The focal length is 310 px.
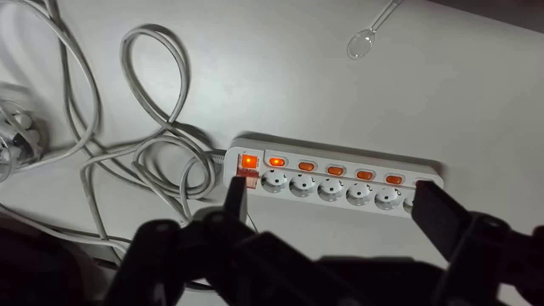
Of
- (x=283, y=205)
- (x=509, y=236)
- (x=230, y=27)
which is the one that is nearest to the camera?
(x=509, y=236)

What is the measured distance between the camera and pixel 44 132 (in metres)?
0.490

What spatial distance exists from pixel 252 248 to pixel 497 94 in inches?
18.35

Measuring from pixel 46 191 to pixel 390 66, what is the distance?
0.590 metres

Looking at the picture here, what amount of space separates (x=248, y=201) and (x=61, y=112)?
1.043 feet

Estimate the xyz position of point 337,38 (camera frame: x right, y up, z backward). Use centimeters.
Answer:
(8.3, 15.1, -40.4)

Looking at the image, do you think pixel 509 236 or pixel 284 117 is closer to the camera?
pixel 509 236

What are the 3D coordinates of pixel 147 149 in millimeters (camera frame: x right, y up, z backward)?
(-199, 8, -493)

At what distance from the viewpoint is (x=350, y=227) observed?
1.749 feet

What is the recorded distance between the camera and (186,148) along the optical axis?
0.443 m

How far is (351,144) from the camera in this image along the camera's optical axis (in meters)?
0.467

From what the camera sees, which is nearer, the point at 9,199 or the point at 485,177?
the point at 485,177

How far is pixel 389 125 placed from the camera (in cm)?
44.9

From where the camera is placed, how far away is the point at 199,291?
24.02 inches

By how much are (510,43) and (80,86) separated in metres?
0.585

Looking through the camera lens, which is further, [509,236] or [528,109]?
[528,109]

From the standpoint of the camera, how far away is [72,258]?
1.957ft

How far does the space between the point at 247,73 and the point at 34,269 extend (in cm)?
51.8

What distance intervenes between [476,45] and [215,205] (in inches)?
17.48

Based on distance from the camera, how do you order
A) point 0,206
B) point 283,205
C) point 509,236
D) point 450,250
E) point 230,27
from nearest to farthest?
point 509,236
point 450,250
point 230,27
point 283,205
point 0,206

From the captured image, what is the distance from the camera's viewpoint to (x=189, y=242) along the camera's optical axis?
111mm

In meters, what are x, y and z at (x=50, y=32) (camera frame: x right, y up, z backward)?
(-0.303, 0.166, -0.424)

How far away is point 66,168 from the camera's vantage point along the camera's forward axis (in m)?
0.515
